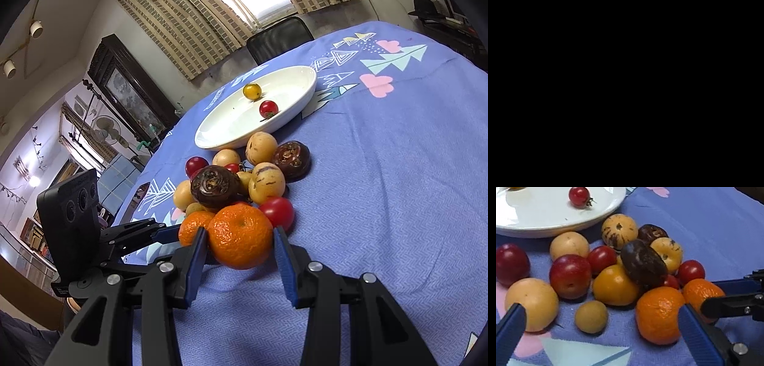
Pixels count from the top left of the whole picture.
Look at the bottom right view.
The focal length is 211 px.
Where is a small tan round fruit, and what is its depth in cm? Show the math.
Location: (592, 316)
Edge pixels: (574, 317), (608, 317)
Span in pixels = 608 - 574 = 34 px
Real span ≈ 2.7 cm
Depth = focal length · real span / span in pixels = 211 · 2.7 / 34 = 16.8 cm
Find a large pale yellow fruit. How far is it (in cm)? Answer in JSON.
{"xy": [532, 305], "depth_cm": 15.1}
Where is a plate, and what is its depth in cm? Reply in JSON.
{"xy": [546, 230], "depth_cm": 21.0}
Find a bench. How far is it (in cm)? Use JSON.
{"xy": [721, 242], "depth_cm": 28.2}
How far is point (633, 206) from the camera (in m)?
0.331
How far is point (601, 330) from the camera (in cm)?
16.8
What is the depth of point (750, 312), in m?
0.125
